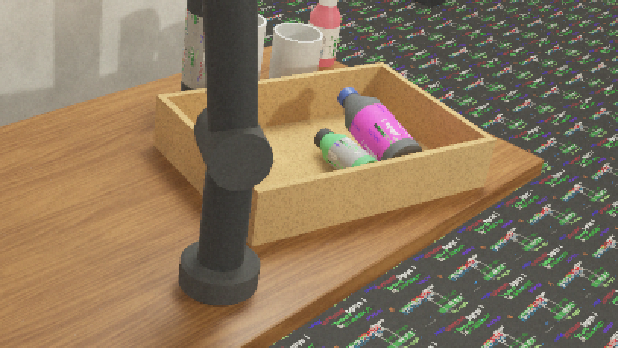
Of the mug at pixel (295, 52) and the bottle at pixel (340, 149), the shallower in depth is the bottle.
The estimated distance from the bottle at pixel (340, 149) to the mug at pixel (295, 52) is 0.27 metres.
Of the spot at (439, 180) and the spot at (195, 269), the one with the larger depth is the spot at (439, 180).
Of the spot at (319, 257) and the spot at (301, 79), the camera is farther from the spot at (301, 79).
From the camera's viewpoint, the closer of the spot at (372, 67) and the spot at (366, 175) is the spot at (366, 175).
